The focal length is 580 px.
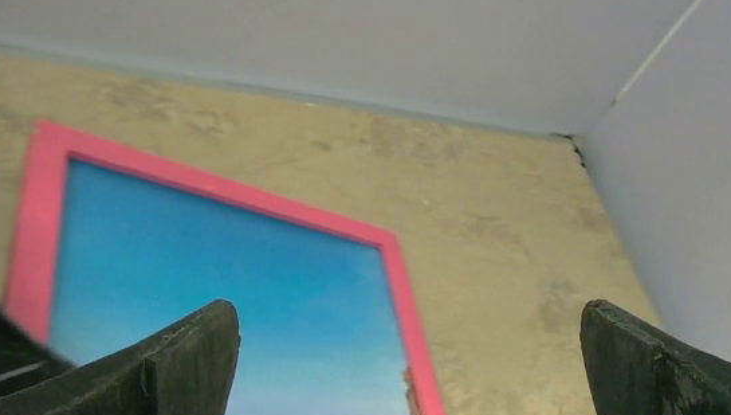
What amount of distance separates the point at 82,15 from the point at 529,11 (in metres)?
0.492

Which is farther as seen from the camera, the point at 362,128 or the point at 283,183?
the point at 362,128

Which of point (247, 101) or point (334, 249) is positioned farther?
point (247, 101)

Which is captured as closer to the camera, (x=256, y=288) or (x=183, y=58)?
(x=256, y=288)

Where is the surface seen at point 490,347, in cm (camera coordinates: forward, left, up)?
(58.0, -12.8, -14.3)

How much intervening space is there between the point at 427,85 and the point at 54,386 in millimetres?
716

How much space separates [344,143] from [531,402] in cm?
35.9

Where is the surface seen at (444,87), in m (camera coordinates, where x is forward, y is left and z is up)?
(0.780, -0.106, 0.157)

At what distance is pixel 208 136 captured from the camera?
638mm

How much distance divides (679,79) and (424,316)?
1.573 feet

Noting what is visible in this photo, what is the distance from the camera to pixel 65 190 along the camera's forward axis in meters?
0.437

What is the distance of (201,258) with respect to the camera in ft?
1.524

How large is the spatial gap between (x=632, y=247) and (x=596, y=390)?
27.97 inches

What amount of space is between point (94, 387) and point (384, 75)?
0.692 metres

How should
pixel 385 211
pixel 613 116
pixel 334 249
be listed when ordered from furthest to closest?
pixel 613 116
pixel 385 211
pixel 334 249

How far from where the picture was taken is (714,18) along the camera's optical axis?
704 millimetres

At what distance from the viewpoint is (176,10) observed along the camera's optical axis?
64.2 cm

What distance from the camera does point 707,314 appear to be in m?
0.662

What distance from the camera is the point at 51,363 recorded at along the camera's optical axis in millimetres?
306

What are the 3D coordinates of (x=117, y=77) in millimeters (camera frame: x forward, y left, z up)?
(649, 260, 136)

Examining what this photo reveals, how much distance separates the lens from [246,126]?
0.665 m

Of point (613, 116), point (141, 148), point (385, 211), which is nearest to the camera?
point (141, 148)

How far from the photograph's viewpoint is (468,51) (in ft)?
2.433
